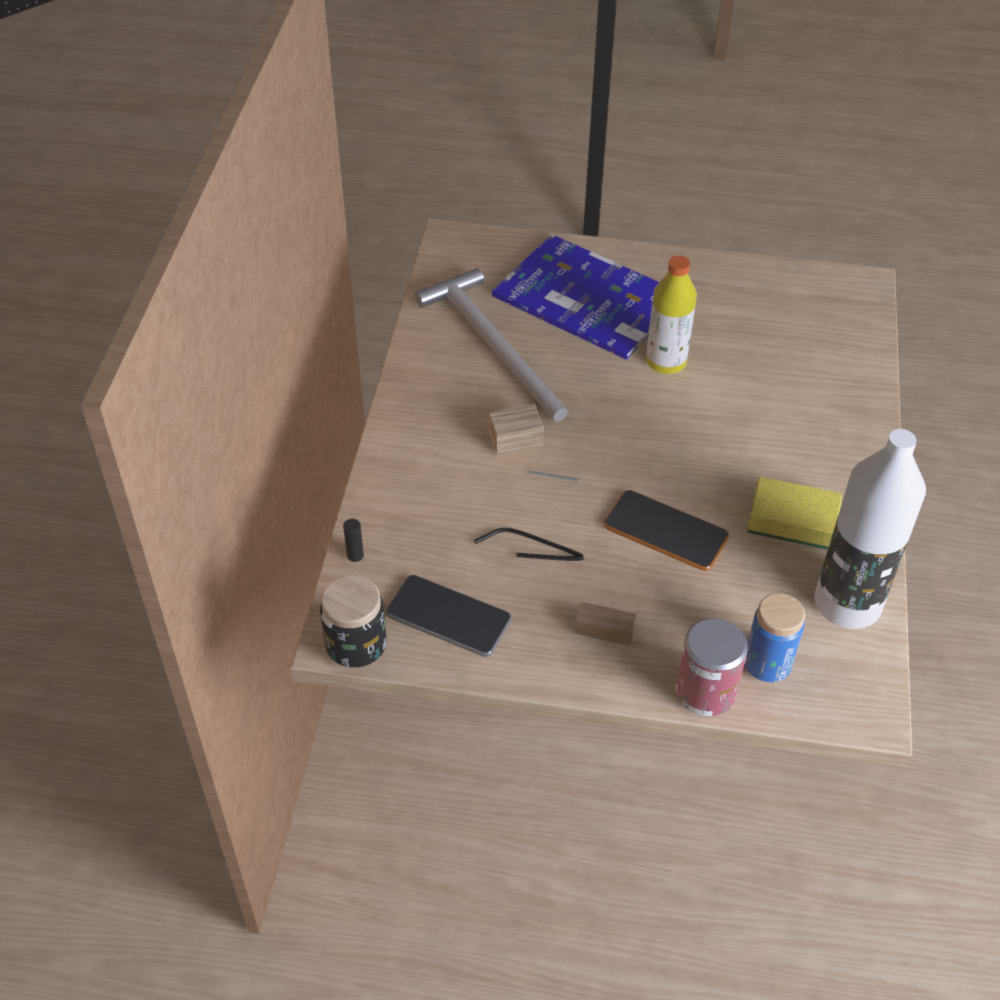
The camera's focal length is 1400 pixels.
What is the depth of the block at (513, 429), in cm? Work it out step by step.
Actual span ≈ 7.5 cm
Endpoints: (490, 434), (542, 424)
Span in pixels = sqrt((542 - 490)^2 + (434 - 424)^2) = 53 px
Depth = focal length * actual span / span in pixels = 1400 * 7.5 / 53 = 198.1 cm
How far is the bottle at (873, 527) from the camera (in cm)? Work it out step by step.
Actual span ≈ 8.5 cm
Endpoints: (838, 515), (907, 540)
Span in pixels = sqrt((907 - 838)^2 + (540 - 515)^2) = 73 px
Depth = focal length * actual span / span in pixels = 1400 * 8.5 / 73 = 163.0 cm
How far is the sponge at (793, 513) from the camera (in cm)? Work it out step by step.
Actual span ≈ 8.0 cm
Endpoints: (788, 541), (800, 485)
Span in pixels = sqrt((800 - 788)^2 + (541 - 485)^2) = 57 px
Depth = focal length * actual span / span in pixels = 1400 * 8.0 / 57 = 196.5 cm
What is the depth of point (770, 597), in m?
1.681
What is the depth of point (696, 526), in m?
1.889
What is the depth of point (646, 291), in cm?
219.0
